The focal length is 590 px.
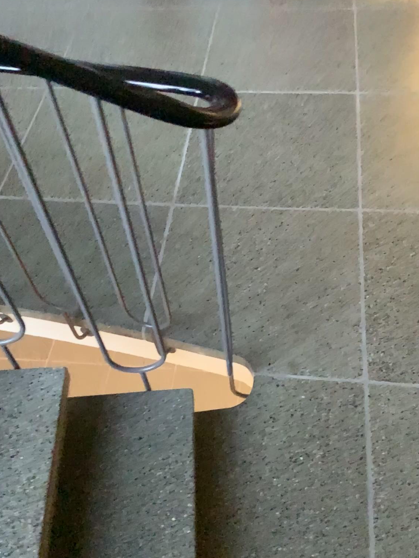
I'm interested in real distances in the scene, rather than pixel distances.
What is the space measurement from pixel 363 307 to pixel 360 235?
30cm

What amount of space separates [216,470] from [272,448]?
0.16 m

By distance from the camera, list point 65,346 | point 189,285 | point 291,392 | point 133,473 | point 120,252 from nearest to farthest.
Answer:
point 133,473, point 65,346, point 291,392, point 120,252, point 189,285

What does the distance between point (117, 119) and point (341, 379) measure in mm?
1040

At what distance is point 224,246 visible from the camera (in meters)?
2.03

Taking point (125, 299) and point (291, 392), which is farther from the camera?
point (125, 299)

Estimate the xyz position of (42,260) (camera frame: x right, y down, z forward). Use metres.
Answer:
(-0.51, -0.06, 1.83)

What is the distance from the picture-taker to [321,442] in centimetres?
154

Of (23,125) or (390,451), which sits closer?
(390,451)

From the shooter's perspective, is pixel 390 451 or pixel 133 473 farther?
pixel 390 451

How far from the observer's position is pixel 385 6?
2.91 meters

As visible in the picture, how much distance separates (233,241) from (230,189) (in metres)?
0.26

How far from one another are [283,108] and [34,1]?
162 centimetres

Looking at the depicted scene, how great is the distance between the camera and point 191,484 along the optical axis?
140 centimetres

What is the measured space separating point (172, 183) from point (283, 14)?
1298 millimetres

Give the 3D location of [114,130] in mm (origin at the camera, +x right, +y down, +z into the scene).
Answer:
(-302, -473, 1899)

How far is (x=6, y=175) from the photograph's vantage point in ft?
6.46

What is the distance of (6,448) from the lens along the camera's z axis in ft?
4.22

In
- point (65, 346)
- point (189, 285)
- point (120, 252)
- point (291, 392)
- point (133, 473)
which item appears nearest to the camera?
point (133, 473)

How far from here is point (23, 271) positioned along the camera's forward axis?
1.83 m

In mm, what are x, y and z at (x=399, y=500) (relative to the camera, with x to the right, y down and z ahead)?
(473, 553, 1429)

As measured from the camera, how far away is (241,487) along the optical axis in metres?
1.48

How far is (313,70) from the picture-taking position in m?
2.63
